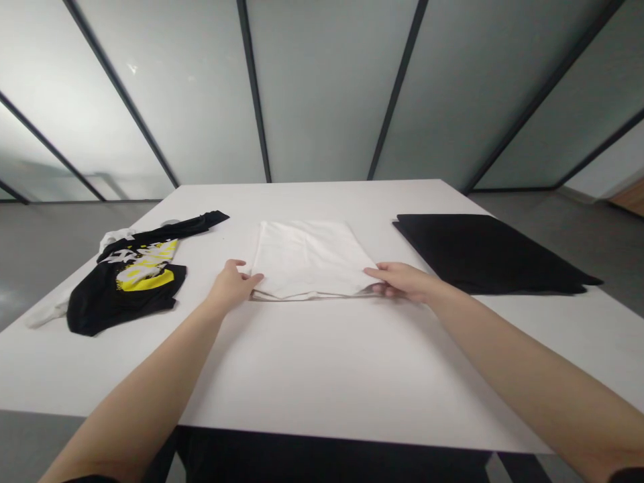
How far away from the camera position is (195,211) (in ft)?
2.294

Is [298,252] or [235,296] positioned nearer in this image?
[235,296]

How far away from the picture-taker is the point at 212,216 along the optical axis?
2.226 ft

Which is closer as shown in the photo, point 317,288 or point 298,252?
point 317,288

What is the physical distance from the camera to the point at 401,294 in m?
0.467

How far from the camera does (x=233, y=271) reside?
1.341 ft

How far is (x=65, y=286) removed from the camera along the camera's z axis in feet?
1.318

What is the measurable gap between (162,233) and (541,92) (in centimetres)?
257.9

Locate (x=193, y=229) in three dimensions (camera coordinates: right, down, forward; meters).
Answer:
(-0.409, -0.053, 0.598)

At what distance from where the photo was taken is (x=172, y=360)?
25.8 cm

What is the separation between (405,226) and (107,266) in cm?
83.1

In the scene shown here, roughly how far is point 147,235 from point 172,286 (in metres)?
0.253

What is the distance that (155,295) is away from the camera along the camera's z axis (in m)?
0.403

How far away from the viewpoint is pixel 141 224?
0.624 meters

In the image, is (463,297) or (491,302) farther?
(491,302)

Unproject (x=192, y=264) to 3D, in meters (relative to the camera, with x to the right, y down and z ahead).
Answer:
(-0.346, 0.082, 0.500)

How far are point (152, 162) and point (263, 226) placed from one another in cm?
209.8

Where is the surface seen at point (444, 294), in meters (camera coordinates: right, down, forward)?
(0.194, 0.115, 0.383)

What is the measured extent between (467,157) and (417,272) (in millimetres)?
2362

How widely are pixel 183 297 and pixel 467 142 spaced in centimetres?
254.5

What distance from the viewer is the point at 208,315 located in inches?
11.94
